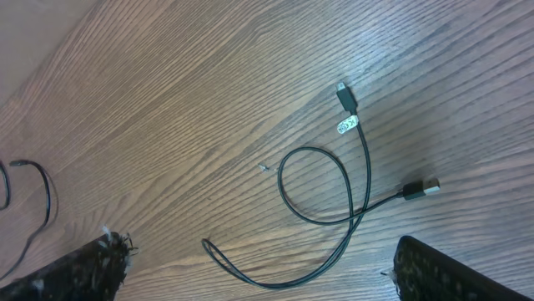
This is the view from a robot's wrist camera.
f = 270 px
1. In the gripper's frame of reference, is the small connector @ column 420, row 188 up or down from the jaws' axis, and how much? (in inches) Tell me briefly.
It's 2.5 in down.
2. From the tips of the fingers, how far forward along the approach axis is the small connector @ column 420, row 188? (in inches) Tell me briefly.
5.5 in forward.
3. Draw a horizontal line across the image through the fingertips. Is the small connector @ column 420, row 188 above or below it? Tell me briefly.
In the image, the small connector @ column 420, row 188 is above the fingertips.
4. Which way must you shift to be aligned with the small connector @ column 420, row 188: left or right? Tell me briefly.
I'm going with right.
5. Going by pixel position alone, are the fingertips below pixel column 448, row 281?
No.
